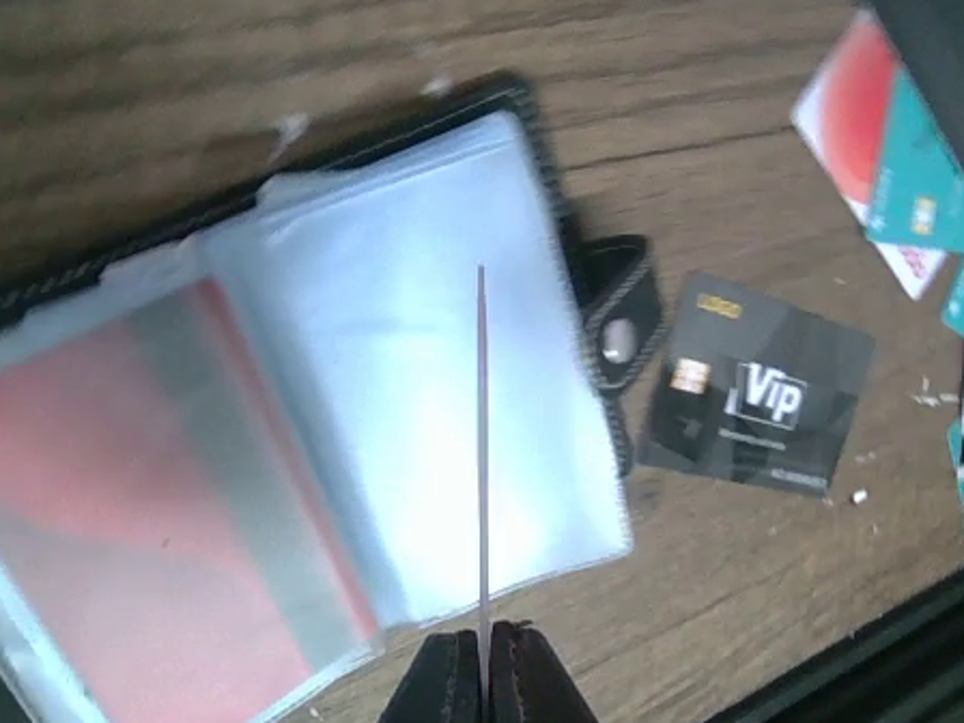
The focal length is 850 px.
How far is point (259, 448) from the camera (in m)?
0.161
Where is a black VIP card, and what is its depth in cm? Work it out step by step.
Pixel: (756, 397)
Edge pixels: (732, 480), (783, 304)
Size in the image = sqrt((783 - 732)^2 + (480 - 304)^2) = 183 px
Real size ≈ 5.3 cm
Depth = focal length * real size / size in the image = 850 * 5.3 / 183 = 24.6 cm
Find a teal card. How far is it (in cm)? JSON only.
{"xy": [924, 207], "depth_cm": 26.3}
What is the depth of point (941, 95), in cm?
25.5
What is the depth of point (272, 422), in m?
0.161
